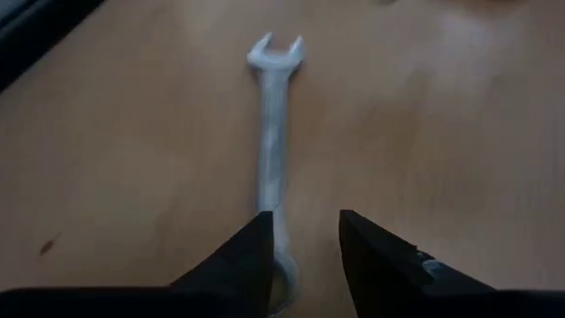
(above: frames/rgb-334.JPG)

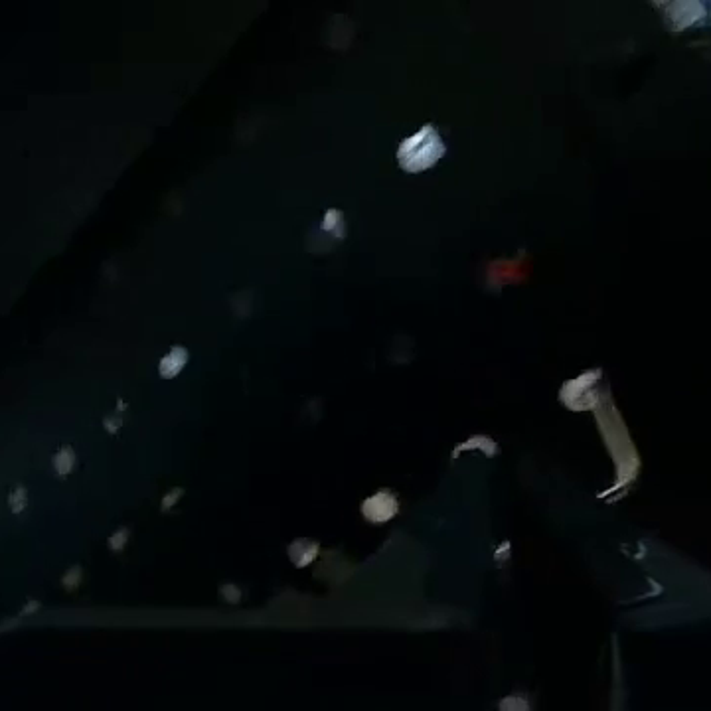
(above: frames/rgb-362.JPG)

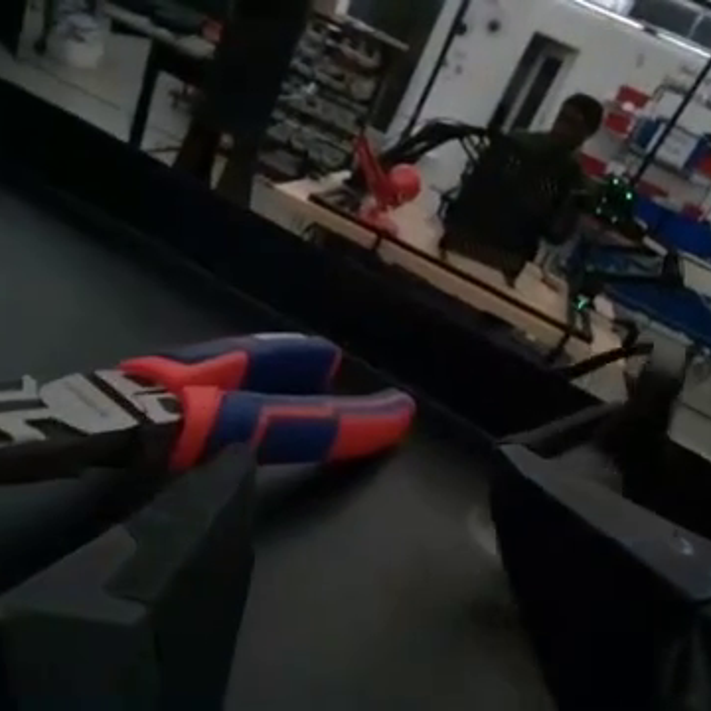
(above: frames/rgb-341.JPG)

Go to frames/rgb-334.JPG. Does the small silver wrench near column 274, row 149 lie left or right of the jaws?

Left

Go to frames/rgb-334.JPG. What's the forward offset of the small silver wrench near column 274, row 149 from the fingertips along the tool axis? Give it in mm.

34 millimeters

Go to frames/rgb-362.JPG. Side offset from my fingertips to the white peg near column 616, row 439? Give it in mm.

26 millimeters right

